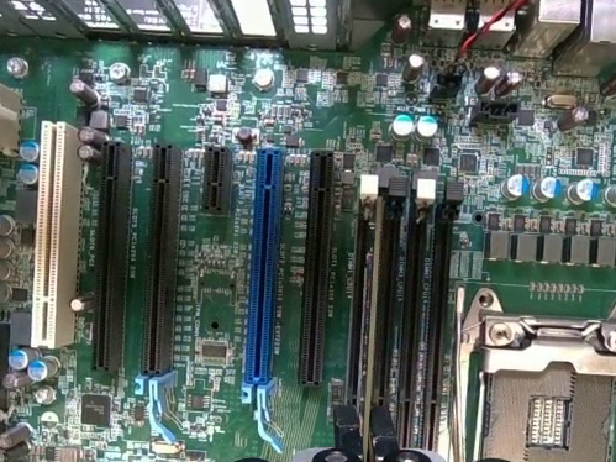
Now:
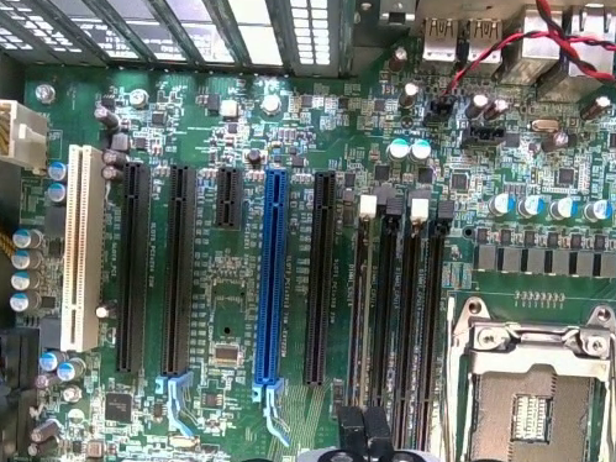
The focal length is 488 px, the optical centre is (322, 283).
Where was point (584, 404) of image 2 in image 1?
[606, 406]
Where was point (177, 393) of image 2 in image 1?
[159, 394]
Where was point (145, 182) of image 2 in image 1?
[125, 163]
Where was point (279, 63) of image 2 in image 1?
[272, 33]
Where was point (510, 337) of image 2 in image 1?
[525, 333]
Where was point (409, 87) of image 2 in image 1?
[414, 58]
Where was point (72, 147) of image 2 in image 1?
[44, 124]
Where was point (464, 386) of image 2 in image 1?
[475, 386]
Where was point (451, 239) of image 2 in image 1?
[459, 225]
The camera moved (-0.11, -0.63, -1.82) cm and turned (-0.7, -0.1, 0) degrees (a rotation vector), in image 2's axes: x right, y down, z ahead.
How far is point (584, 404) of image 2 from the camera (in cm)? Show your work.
Same point in image 1: (606, 406)
Lens distortion: small
Corrected for the turn = (606, 406) rotated by (0.7, 0.1, 0) degrees = (606, 400)
Parallax in x = 606 − 584 = 22 px
Pixels from centre = 606 − 322 = 284 px
Depth = (focal length × move right − pixels from centre × move ahead) / parallax = (488 × (-0.11) − 284 × (-1.82)) / 22 = (-53.68 − (-516.88)) / 22 = 463.2 / 22 = 21.1 cm
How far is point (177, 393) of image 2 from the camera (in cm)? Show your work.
Same point in image 1: (159, 394)
Lens distortion: small
Corrected for the turn = (159, 394) rotated by (0.7, 0.1, 0) degrees = (160, 388)
Parallax in x = 160 − 177 = -17 px
Pixels from centre = 160 − 322 = -162 px
Depth = (focal length × move right − pixels from centre × move ahead) / parallax = (488 × (-0.11) − (-162) × (-1.82)) / (-17) = (-53.68 − 294.84) / (-17) = -348.52 / (-17) = 20.5 cm
